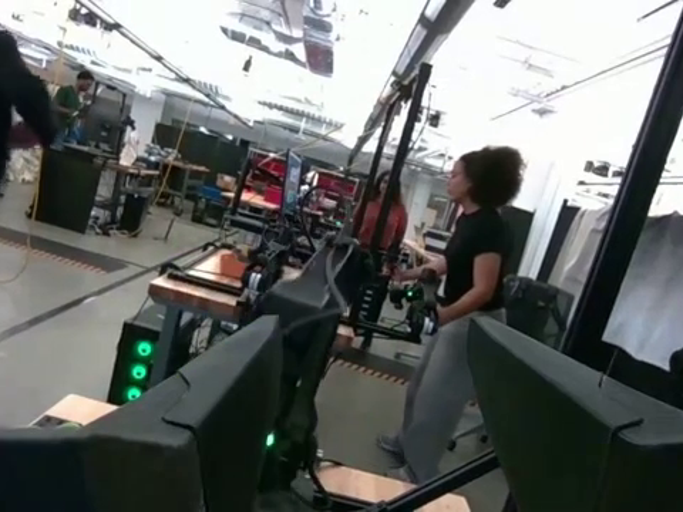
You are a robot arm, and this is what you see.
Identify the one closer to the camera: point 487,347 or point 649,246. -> point 487,347
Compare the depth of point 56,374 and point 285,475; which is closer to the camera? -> point 285,475
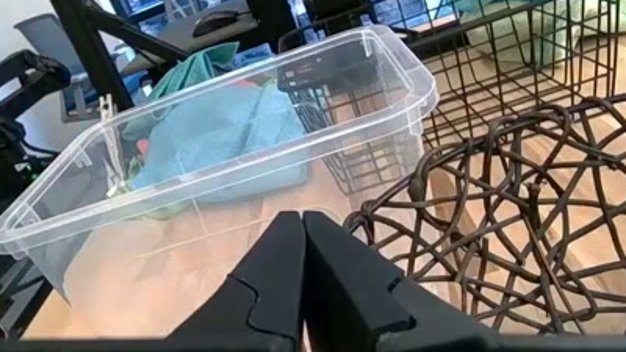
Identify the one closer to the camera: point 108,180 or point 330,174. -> point 330,174
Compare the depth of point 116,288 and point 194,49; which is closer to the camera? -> point 116,288
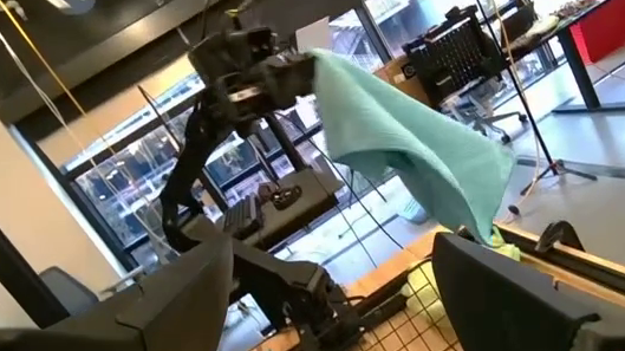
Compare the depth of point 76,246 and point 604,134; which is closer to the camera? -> point 604,134
